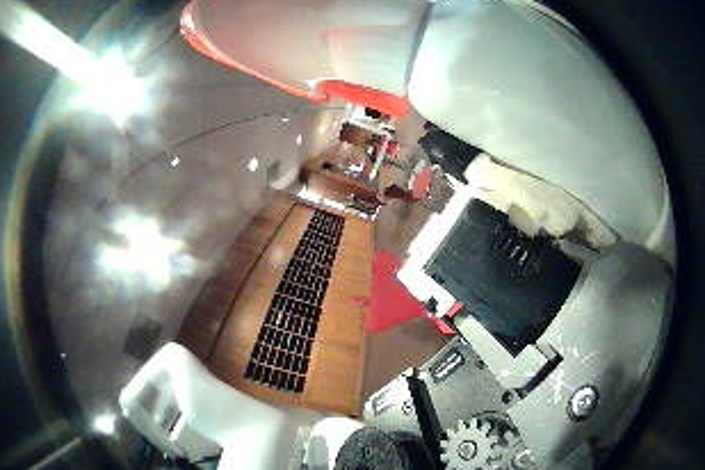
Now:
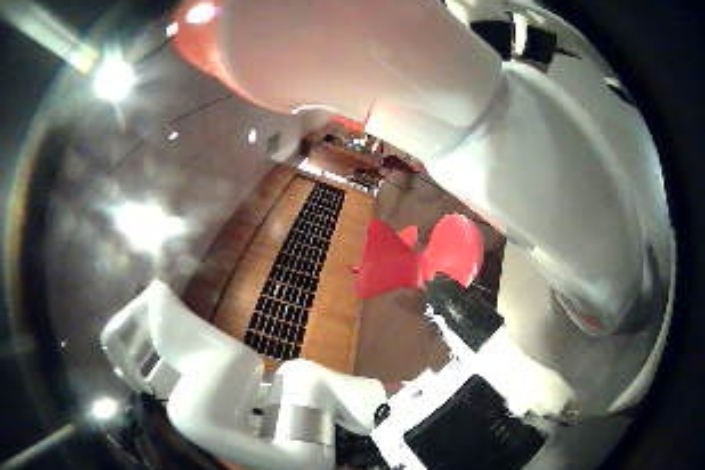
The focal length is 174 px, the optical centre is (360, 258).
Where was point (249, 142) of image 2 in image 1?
[250, 170]
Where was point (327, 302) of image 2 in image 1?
[330, 331]
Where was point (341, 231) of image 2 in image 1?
[341, 258]
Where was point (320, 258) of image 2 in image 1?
[322, 286]
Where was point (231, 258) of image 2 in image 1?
[232, 288]
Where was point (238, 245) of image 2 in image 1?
[239, 274]
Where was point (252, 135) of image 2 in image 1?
[252, 163]
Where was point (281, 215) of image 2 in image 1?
[282, 243]
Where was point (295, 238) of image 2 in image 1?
[296, 266]
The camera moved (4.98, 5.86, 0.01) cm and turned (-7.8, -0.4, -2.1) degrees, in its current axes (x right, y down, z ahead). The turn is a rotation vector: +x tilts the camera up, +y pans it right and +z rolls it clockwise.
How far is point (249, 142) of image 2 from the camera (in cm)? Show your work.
Same point in image 1: (250, 170)
Lens distortion: too large to triangulate
Depth ≈ 234.7 cm
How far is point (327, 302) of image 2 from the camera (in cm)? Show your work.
Same point in image 1: (330, 331)
Lens distortion: small
With the camera's turn undone = (330, 331) rotated by (7.8, 0.4, 2.1) degrees = (330, 303)
Parallax in x = 330 − 327 = 3 px, too small to triangulate
Depth ≈ 276.9 cm
